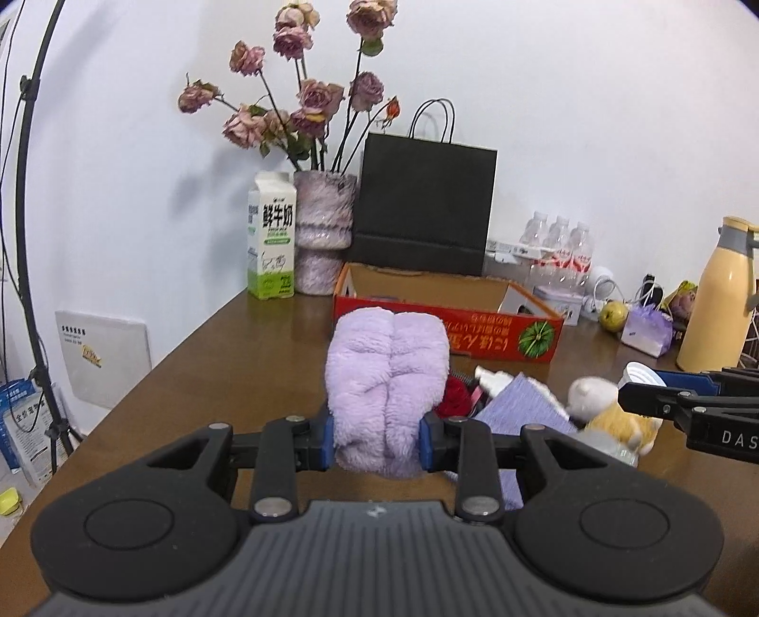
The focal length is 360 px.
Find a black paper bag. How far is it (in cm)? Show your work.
Pixel: (425, 196)
Edge pixels: (358, 197), (489, 214)
Size in the image = sqrt((489 - 358)**2 + (214 - 197)**2) = 132 px
Real size ~ 25.0 cm
Depth = focal length * real size / size in the image = 360 * 25.0 / 132 = 68.2 cm
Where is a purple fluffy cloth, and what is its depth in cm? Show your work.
Pixel: (385, 373)
Edge pixels: (325, 383), (441, 400)
Size in the image = sqrt((441 - 325)**2 + (400 - 383)**2) = 117 px
Real size ~ 4.4 cm
Depth = focal length * real size / size in the image = 360 * 4.4 / 117 = 13.5 cm
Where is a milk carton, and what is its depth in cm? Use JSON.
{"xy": [273, 193], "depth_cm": 57.9}
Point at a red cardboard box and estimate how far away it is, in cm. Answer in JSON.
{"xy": [491, 318], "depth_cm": 45.7}
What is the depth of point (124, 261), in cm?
76.6
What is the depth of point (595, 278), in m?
0.735
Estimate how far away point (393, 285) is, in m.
0.672
